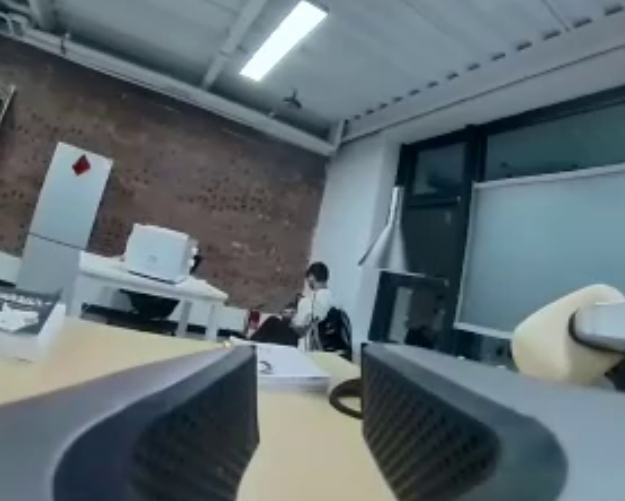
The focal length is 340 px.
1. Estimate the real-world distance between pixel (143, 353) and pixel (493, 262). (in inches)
approximately 106.4 in
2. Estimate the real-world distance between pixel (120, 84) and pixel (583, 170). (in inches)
approximately 177.0 in
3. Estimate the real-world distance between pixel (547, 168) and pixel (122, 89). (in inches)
approximately 169.6 in
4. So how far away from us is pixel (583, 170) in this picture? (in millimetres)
approximately 2068 mm
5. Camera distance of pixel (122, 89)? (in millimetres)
approximately 3198 mm
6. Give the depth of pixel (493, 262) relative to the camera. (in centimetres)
approximately 267.4 cm
